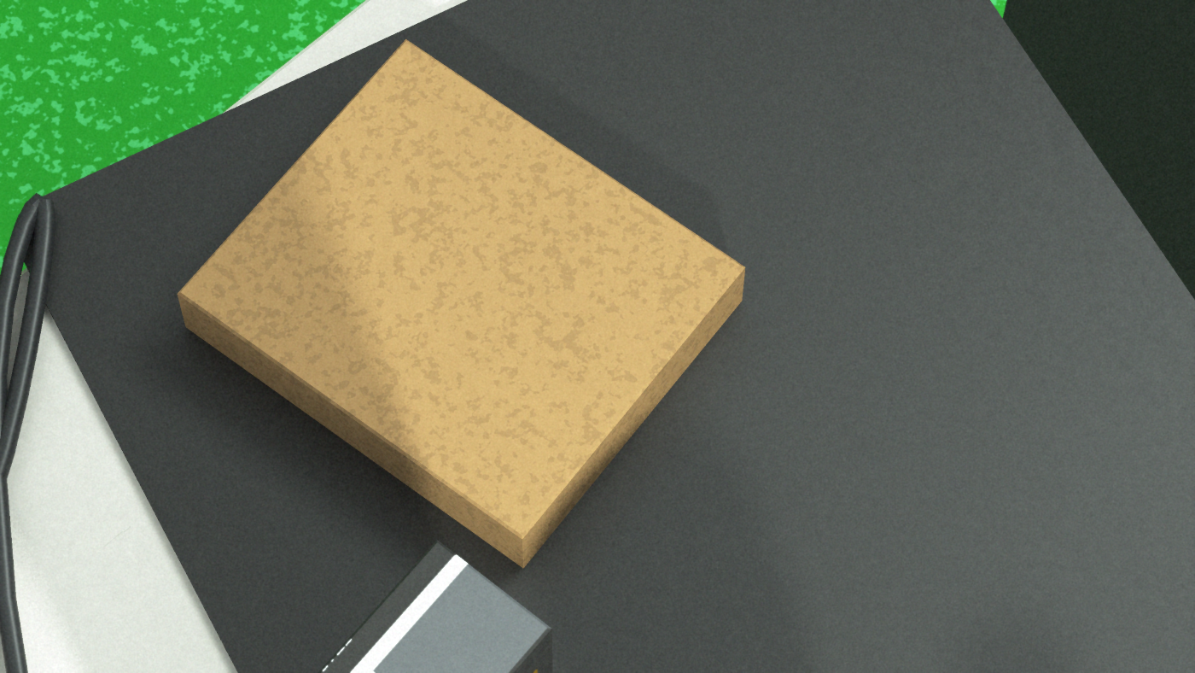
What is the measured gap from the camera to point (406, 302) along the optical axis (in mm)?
1019

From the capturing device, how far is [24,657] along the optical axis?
992mm

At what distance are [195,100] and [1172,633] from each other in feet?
3.141

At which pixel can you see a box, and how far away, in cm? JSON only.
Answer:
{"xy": [463, 300], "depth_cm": 101.9}

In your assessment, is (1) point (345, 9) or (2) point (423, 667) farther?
(1) point (345, 9)

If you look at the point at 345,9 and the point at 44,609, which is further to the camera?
the point at 345,9

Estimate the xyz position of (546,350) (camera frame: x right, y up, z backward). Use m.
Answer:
(-0.016, -0.004, -1.012)

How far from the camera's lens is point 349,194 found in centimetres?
103.4

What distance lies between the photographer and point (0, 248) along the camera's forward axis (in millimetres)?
1804

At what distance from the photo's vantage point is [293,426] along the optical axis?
3.377 ft

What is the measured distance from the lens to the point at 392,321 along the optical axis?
1.016 meters

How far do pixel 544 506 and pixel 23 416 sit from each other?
169 millimetres

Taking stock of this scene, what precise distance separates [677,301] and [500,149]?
3.01 inches

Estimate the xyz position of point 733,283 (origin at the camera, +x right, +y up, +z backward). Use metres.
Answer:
(0.042, 0.017, -1.024)

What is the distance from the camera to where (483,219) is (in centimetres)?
103.1

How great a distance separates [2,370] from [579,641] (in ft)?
0.658

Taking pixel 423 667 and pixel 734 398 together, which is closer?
pixel 423 667

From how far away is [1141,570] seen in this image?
3.316 ft
